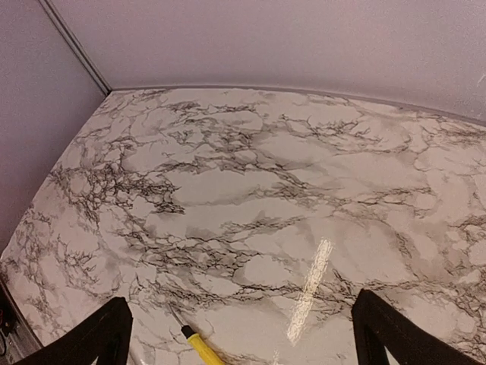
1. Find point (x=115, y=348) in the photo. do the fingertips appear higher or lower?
Higher
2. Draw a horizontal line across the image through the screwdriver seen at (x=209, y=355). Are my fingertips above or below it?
Above
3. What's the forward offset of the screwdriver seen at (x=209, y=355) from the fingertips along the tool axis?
About 3.7 in
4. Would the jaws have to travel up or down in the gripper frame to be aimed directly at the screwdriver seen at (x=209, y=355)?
Down
